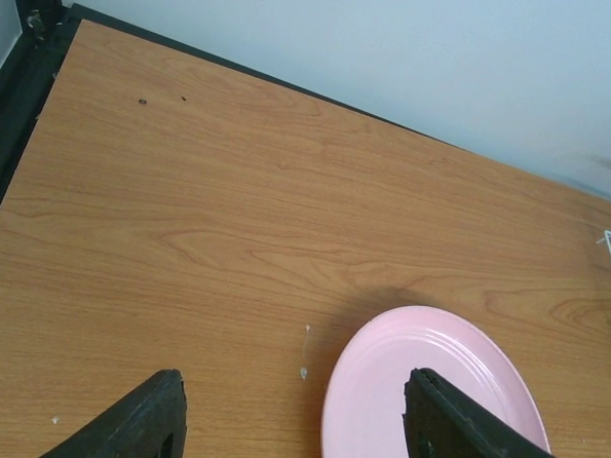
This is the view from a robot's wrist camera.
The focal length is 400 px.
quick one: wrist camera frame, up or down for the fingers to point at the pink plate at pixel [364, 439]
It's down.
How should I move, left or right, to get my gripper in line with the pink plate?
Right!
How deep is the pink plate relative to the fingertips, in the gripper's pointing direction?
Still 0.132 metres.
